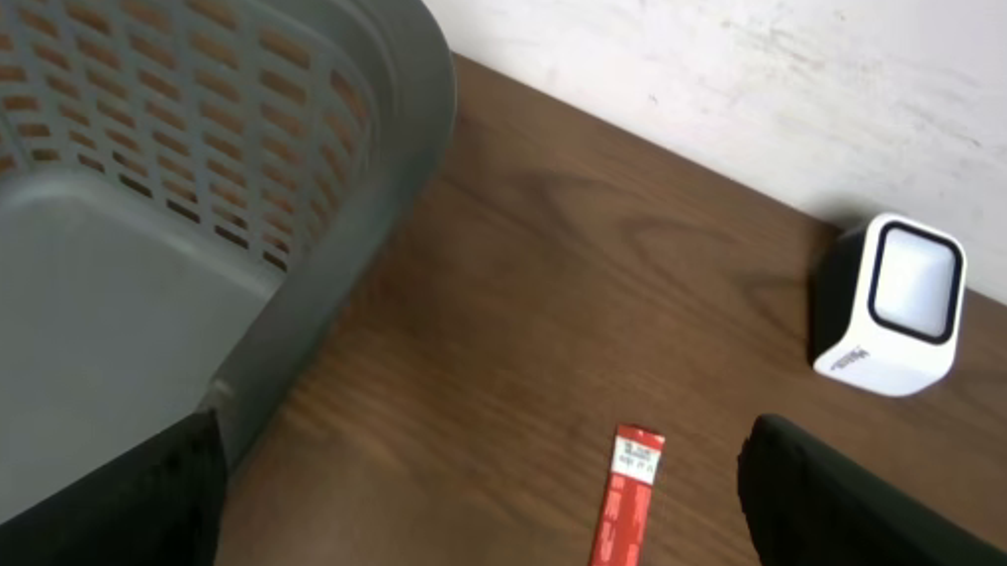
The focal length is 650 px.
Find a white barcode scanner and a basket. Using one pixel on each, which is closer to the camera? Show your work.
White barcode scanner: pixel (887, 285), depth ≈ 48.6 cm
Basket: pixel (149, 74), depth ≈ 32.2 cm
Compare the depths: 32.2 < 48.6
Closer: basket
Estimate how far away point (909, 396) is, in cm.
53.0
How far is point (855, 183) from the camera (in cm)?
55.8
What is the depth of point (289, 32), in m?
0.255
